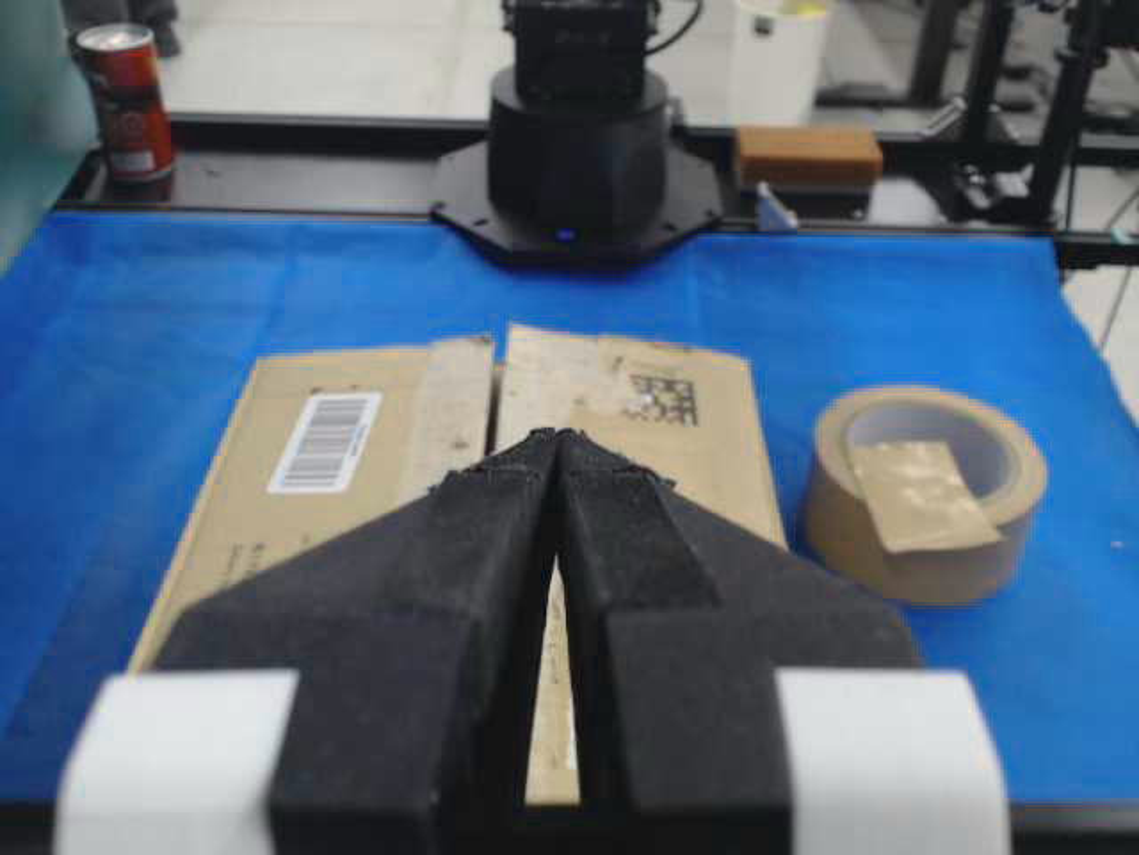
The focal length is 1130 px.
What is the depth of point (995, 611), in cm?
50.8
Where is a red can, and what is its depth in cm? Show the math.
Position in the image: (123, 97)
Opposite edges: (98, 110), (160, 95)
Size in pixels = √((160 − 98)² + (110 − 95)²) = 64 px
Actual size ≈ 4.6 cm
Depth = focal length × actual size / size in pixels = 1130 × 4.6 / 64 = 81.2 cm
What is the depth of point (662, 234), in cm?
78.1
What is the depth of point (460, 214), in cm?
78.6
